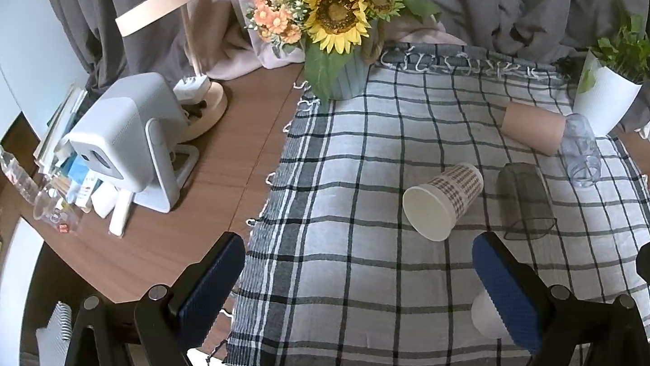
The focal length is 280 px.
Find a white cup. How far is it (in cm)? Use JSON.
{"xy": [433, 206], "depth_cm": 29.6}
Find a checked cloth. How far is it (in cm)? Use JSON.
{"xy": [350, 304], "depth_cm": 28.0}
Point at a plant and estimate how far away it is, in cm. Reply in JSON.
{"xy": [317, 6], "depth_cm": 32.5}
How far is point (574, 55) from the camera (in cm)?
51.3
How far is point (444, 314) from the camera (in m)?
0.26
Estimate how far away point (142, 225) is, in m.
0.35
